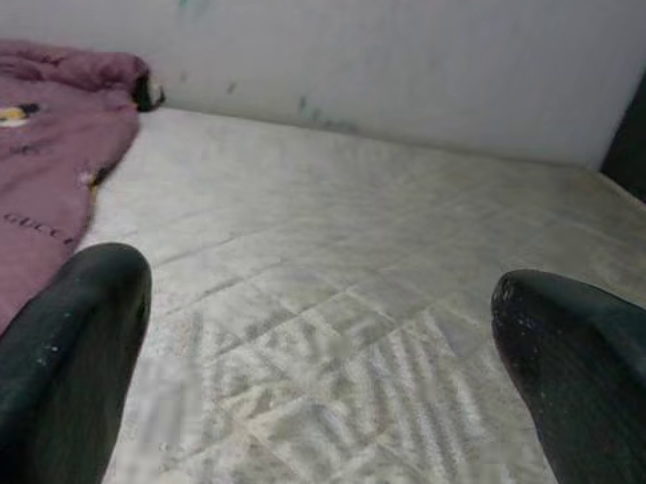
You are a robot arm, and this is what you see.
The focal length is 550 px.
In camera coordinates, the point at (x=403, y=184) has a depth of 1.159 m.
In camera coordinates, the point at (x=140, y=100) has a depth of 1.220 m.
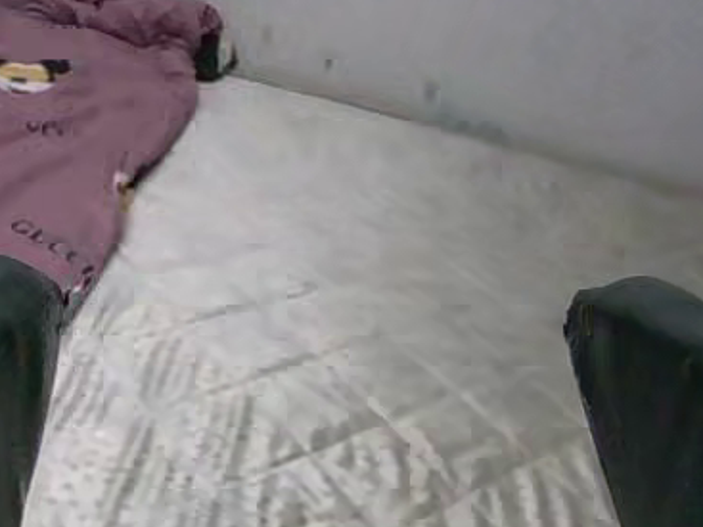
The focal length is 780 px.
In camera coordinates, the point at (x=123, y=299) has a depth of 0.754 m.
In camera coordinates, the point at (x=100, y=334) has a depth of 0.700 m.
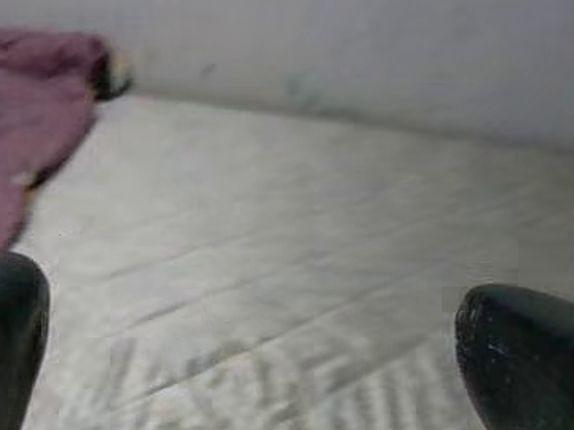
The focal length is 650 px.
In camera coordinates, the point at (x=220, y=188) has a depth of 0.995 m.
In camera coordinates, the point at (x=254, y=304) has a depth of 0.736 m.
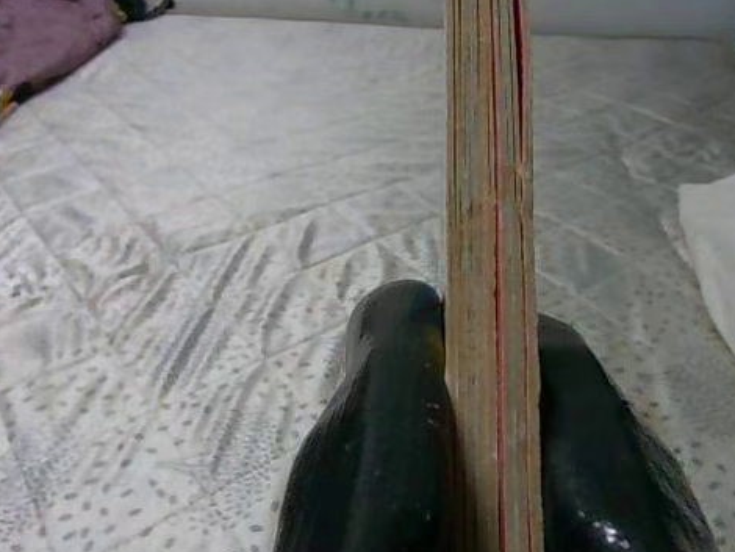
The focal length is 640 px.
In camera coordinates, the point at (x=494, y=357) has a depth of 0.066 m.
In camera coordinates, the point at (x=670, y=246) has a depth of 0.678 m.
